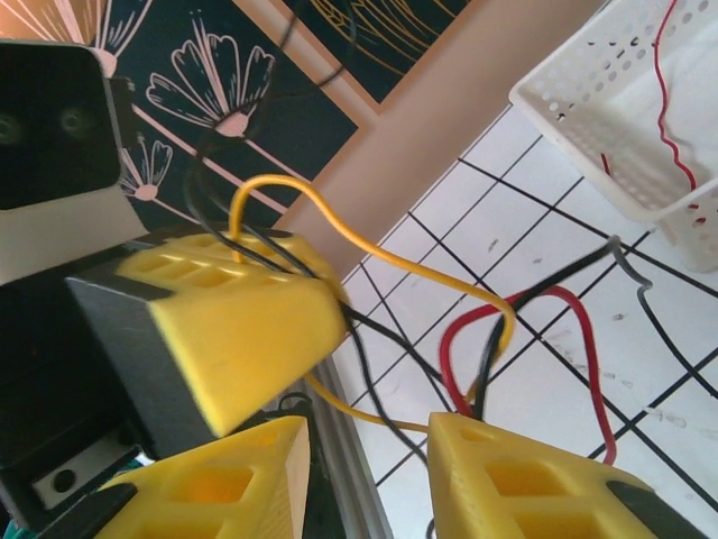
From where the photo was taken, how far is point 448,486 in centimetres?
7.3

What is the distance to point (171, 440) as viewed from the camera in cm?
11.5

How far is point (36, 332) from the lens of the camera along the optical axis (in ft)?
0.390

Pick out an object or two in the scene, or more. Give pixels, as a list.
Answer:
- red cable (589, 338)
- yellow cable (360, 241)

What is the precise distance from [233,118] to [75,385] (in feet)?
1.723

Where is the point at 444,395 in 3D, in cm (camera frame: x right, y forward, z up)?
(7.9, 40.5, -11.1)

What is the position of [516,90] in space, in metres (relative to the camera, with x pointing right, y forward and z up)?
(0.158, 0.442, 0.184)

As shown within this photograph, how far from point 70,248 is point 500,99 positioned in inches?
26.25

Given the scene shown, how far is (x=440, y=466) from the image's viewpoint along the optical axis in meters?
0.080

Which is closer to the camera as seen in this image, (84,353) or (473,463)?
(473,463)

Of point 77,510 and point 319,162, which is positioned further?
point 319,162

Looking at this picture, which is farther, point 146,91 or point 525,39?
point 525,39

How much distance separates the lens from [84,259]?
0.130m

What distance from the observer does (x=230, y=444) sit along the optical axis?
7.7 centimetres

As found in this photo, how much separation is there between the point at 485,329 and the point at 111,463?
1.122ft

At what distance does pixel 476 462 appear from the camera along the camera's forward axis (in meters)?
0.070

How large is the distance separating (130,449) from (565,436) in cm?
28.3

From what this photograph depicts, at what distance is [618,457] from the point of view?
27.9 centimetres
